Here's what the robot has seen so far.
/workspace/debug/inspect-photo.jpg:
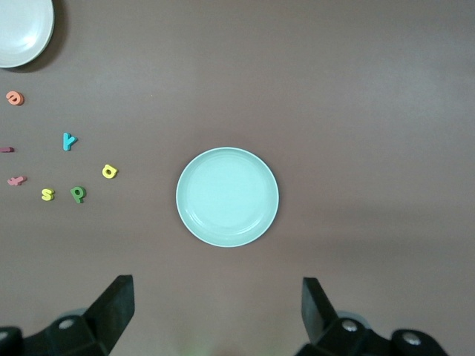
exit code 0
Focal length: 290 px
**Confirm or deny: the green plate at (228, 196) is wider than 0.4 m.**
No.

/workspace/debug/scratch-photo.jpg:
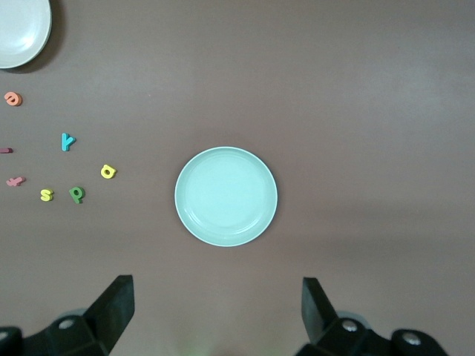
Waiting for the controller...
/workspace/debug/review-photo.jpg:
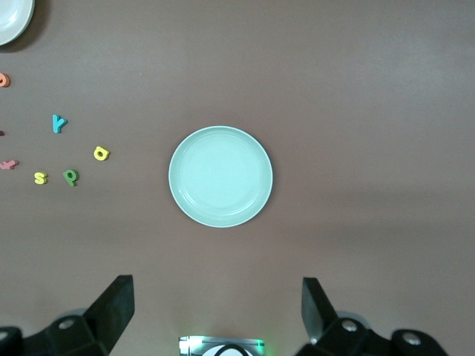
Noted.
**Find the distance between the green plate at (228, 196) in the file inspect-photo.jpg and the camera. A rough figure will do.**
In camera coordinates, the green plate at (228, 196) in the file inspect-photo.jpg has a depth of 0.57 m.

